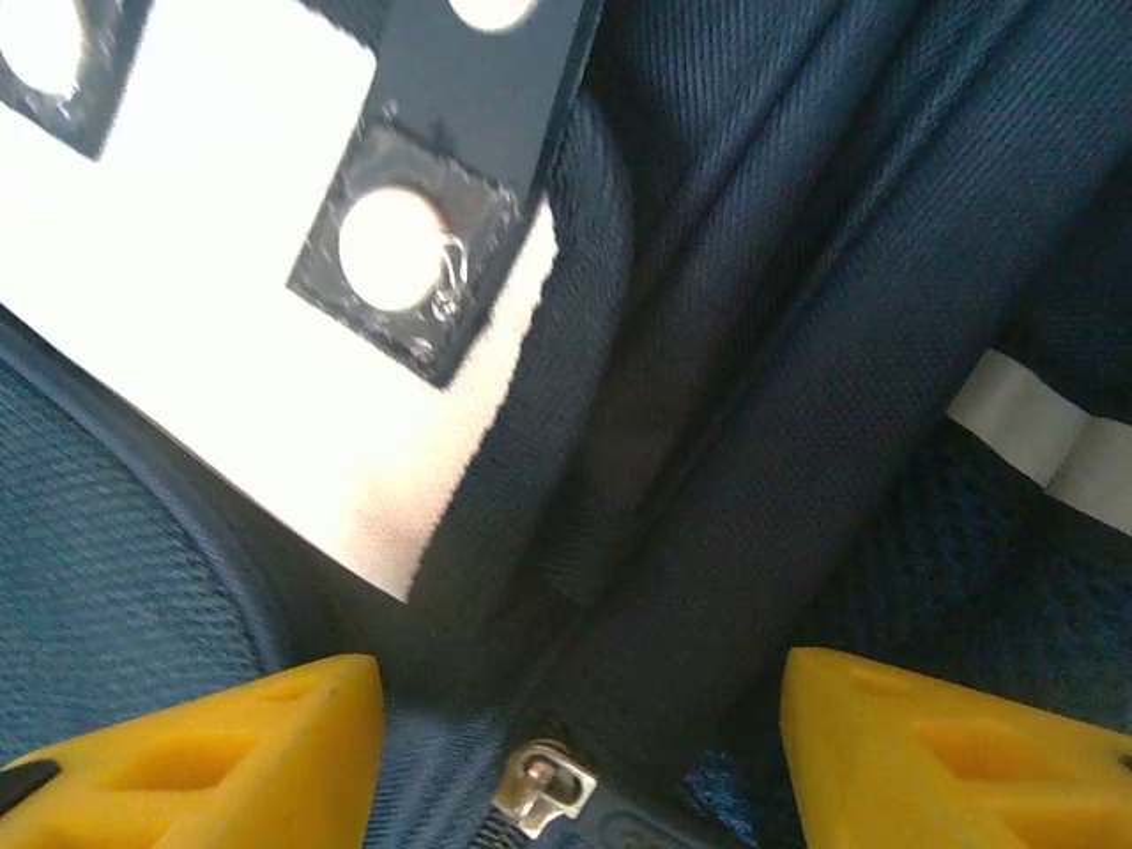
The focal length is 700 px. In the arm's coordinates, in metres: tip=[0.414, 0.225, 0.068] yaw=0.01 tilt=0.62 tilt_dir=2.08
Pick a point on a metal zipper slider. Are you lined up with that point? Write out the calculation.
Metal zipper slider: pixel (543, 787)
Going straight down, the gripper lands at: (581, 689)
Gap right in the image ≈ -0.005 m
Gap up in the image ≈ -0.013 m
Image right, in the arm's axes = (cos(yaw), sin(yaw)) = (cos(0.01), sin(0.01)) = (1.000, 0.010)
Image up, in the arm's axes = (-sin(yaw), cos(yaw)) = (-0.010, 1.000)
Move = gap right × image right + gap up × image up = -0.005 × (1.000, 0.010) + (-0.013) × (-0.010, 1.000) = (-0.005, -0.013) m
Goal = tip + move = (0.414, 0.225) + (-0.005, -0.013) = (0.409, 0.212) m
Distance to move = √((-0.005)² + (-0.013)²) = 0.014 m
Lined up (within 0.02 m)? 0.014 < 0.02, so yes
